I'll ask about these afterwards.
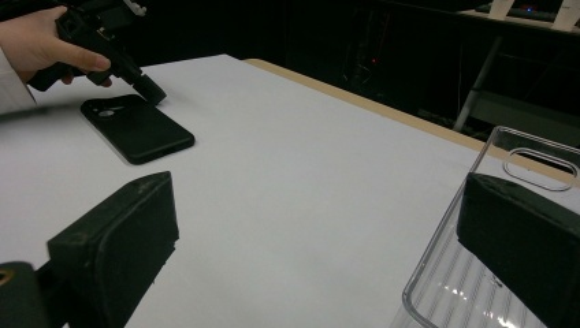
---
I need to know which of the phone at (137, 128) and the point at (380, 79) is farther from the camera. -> The point at (380, 79).
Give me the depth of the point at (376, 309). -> About 20.2 centimetres.
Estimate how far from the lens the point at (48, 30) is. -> About 32.6 centimetres.
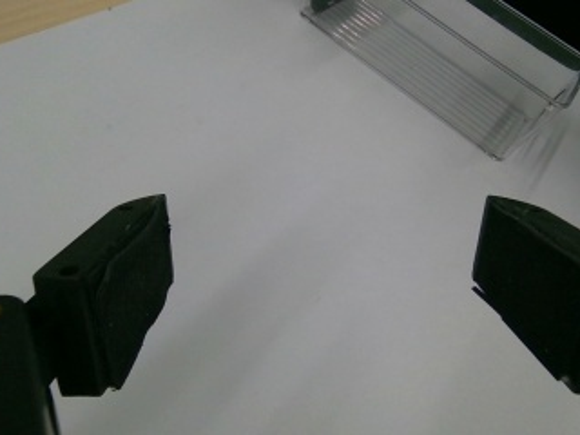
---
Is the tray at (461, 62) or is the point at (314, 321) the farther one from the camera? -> The tray at (461, 62).
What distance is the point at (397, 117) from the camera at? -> About 36.1 centimetres.
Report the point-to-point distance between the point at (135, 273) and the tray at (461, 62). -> About 45.4 centimetres.
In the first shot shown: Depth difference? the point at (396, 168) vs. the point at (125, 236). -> About 28.7 centimetres.
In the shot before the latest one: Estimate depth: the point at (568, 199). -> About 32.4 centimetres.
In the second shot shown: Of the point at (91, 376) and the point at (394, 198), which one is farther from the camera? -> The point at (394, 198).
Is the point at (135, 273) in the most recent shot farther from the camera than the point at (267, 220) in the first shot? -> No.
